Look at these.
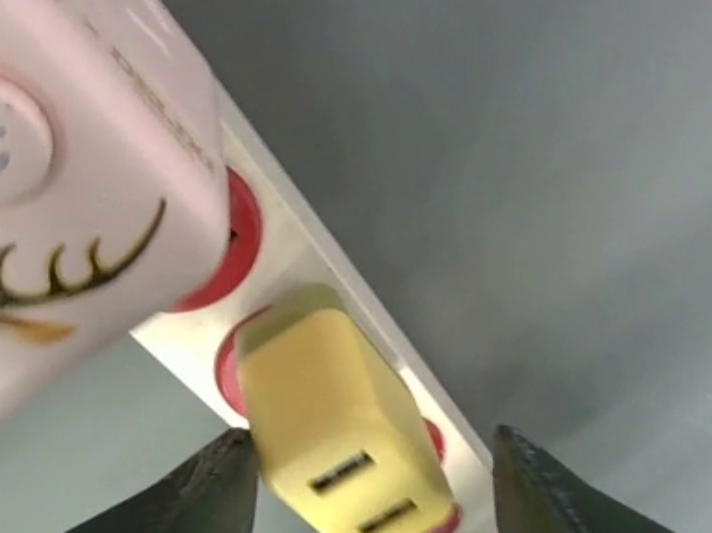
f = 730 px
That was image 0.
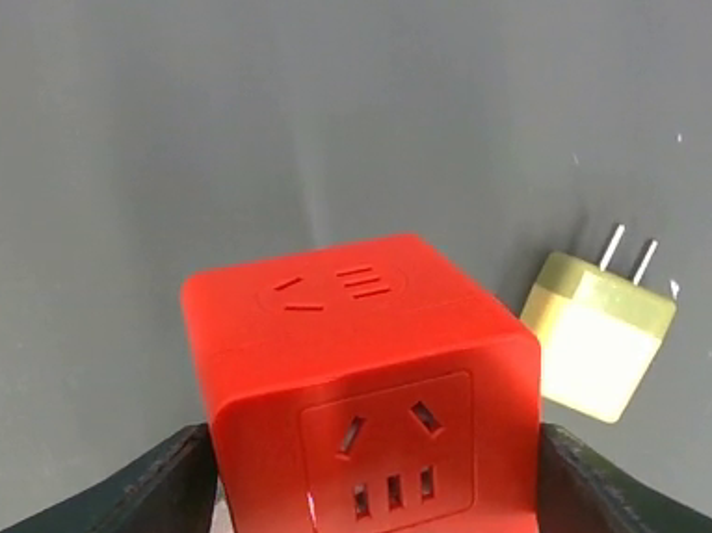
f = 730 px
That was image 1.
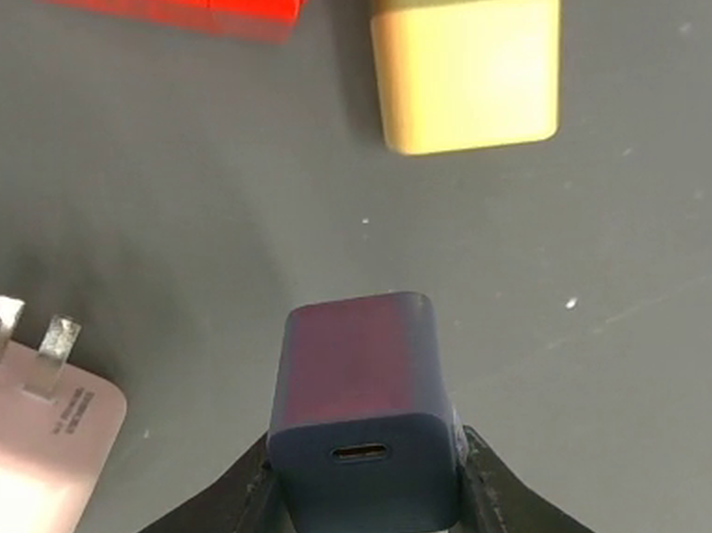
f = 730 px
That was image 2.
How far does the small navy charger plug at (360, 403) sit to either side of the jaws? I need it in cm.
Probably 0.2 cm left.

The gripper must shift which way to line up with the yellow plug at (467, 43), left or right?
It's right for the yellow plug at (467, 43).

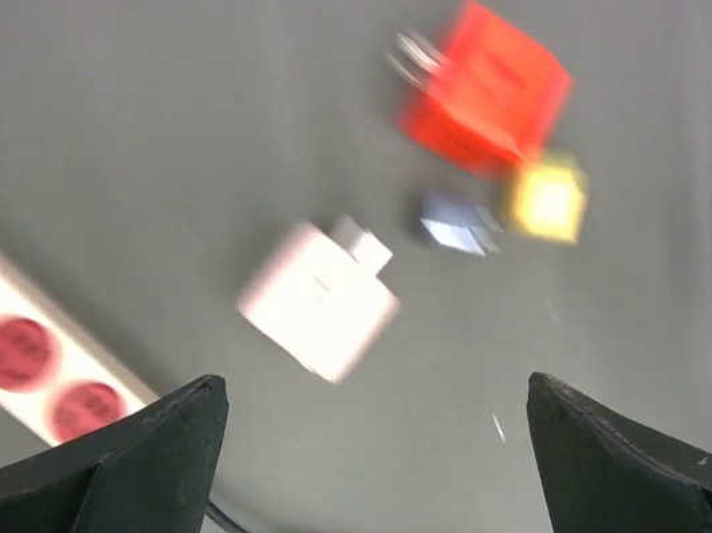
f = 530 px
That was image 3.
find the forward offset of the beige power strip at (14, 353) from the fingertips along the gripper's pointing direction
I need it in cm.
Approximately 6.7 cm.

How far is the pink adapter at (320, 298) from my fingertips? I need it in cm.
12.3 cm.

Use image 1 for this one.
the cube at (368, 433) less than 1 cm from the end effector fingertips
no

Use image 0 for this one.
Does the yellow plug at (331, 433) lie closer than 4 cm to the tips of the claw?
yes

